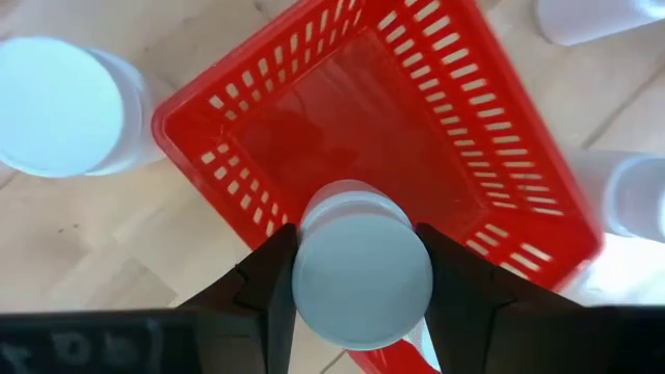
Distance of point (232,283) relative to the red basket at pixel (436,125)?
About 5.6 in.
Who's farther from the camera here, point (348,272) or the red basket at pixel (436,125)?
The red basket at pixel (436,125).
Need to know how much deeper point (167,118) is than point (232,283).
About 1.4 in.
